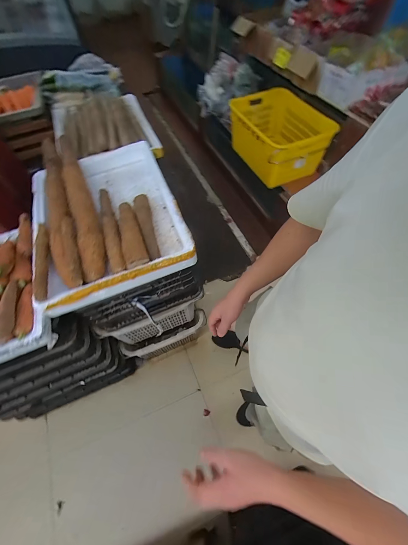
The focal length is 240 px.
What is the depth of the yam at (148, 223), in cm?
72.4
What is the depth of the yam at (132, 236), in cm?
70.5
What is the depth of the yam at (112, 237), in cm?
72.2
